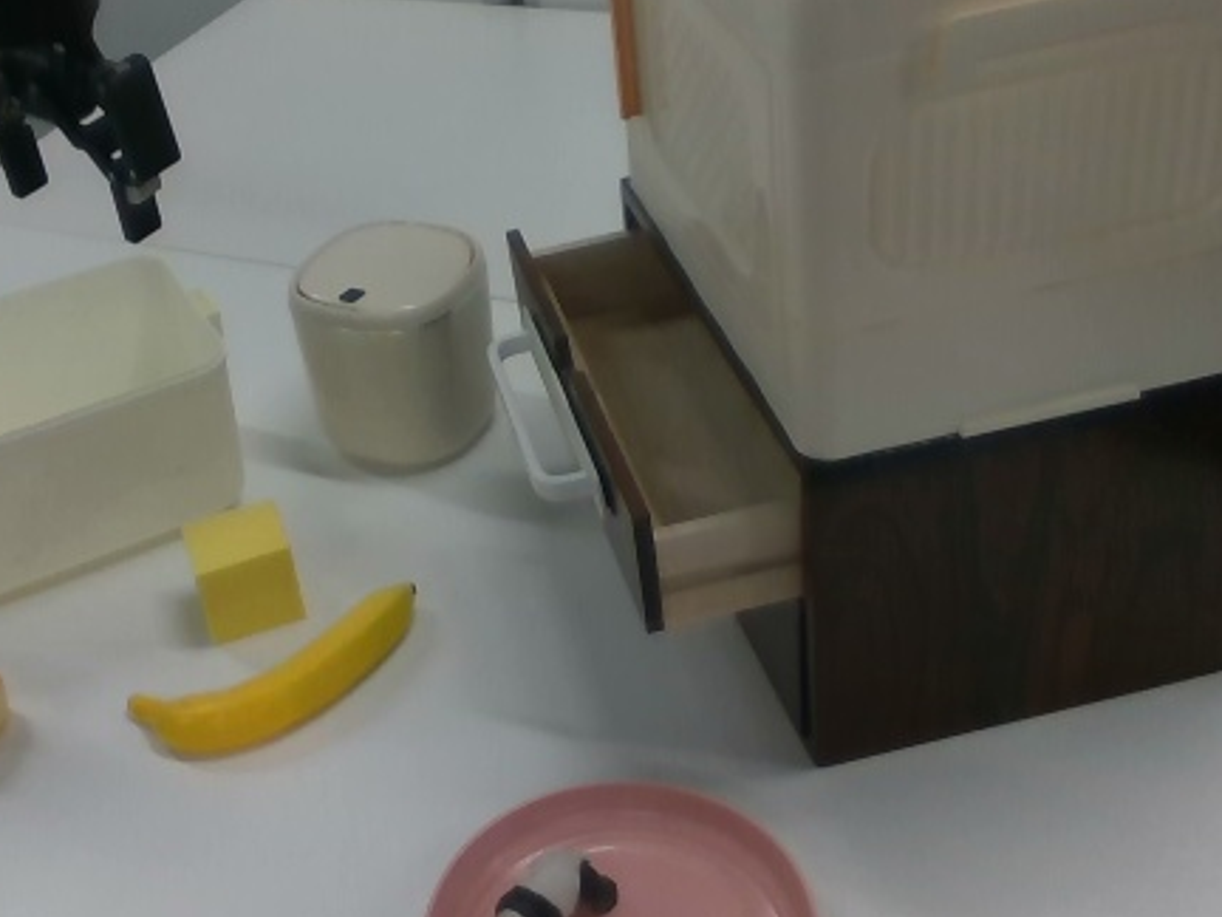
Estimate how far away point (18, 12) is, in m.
0.817
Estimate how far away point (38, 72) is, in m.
0.858
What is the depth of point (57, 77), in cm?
85.0
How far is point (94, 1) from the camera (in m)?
0.846
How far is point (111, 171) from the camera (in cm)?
86.6
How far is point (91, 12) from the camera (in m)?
0.844
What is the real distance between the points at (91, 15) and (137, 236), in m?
0.117
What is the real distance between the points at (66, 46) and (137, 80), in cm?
3.8
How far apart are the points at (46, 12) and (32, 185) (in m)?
0.150
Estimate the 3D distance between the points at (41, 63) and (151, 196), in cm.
8.6
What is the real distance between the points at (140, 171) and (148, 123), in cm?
2.4
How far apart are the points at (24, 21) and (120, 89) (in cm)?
5.5
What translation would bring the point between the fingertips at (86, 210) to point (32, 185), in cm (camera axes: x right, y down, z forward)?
-3.4, -1.6, 2.1
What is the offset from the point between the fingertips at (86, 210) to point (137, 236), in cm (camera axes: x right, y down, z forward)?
3.4, 1.7, -3.3
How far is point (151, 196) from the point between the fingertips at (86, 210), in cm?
6.1
